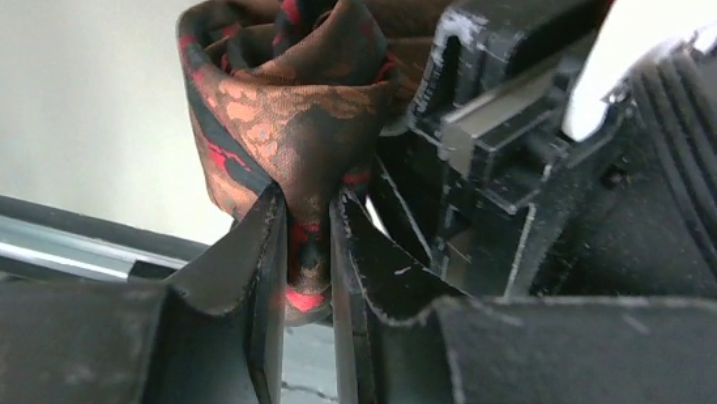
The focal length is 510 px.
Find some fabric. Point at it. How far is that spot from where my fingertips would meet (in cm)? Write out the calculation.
Where the fingertips would meet: at (309, 196), depth ≈ 14.9 cm
Fabric: at (297, 76), depth ≈ 12.4 cm
Ahead = object depth - fingertip depth = 12.4 - 14.9 = -2.5 cm
Right of the fingertips ≈ -0.3 cm
Down from the fingertips ≈ -3.2 cm
Distance = √(ahead² + right² + down²) = √((-2.5)² + (-0.3)² + (-3.2)²) = 4.1 cm
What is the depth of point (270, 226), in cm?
10.8
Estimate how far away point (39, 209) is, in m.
0.28
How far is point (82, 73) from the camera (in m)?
0.22
